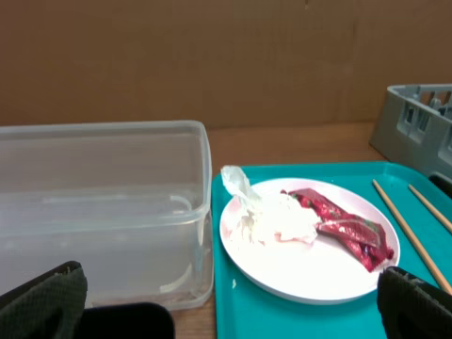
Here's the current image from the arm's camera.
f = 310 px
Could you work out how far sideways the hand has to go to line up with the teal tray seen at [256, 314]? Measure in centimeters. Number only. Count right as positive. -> +2.0
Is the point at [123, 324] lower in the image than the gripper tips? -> yes
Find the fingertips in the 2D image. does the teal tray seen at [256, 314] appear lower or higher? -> lower
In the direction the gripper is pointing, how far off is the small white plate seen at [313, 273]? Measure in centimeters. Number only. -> 15.1
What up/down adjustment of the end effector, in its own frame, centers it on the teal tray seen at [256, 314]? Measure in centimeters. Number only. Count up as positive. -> -15.5
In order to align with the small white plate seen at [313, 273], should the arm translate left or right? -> right
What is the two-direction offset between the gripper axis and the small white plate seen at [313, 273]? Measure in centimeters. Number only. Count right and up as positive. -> [+7.7, -14.8]
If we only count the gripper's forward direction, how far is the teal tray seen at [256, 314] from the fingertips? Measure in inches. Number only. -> 4.3
